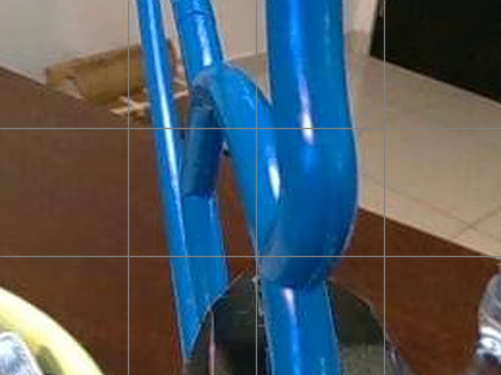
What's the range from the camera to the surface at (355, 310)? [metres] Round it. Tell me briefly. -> The depth is 0.09 metres.
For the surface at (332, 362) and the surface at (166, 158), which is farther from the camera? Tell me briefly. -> The surface at (166, 158), by depth.
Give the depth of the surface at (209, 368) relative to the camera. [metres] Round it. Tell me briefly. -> I'd say 0.08 metres.
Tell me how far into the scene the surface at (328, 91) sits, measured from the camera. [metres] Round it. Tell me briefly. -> It's 0.07 metres away.
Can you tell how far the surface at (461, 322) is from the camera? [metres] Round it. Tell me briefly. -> Estimated at 0.54 metres.
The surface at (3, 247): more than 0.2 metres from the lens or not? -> Yes
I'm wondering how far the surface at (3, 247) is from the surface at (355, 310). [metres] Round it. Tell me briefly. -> They're about 0.52 metres apart.
